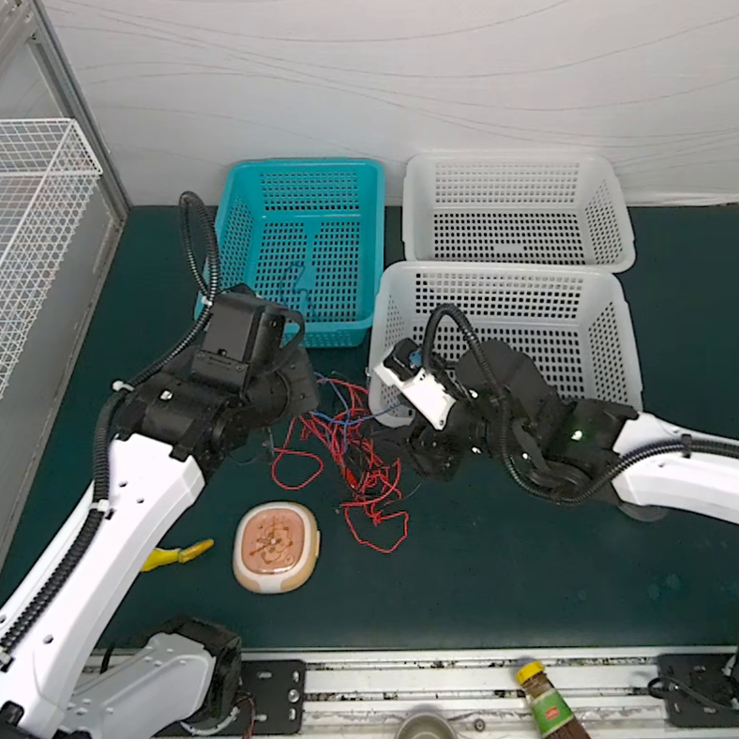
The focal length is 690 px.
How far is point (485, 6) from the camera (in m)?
0.944
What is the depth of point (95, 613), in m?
0.437
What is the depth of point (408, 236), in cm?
107.1
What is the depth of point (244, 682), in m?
0.756
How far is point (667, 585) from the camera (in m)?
0.835
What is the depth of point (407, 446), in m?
0.693
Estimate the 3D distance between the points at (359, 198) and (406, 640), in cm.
69.7
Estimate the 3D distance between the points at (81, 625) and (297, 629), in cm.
44.2
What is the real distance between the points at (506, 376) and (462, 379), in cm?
4.4
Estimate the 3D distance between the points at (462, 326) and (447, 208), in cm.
69.0
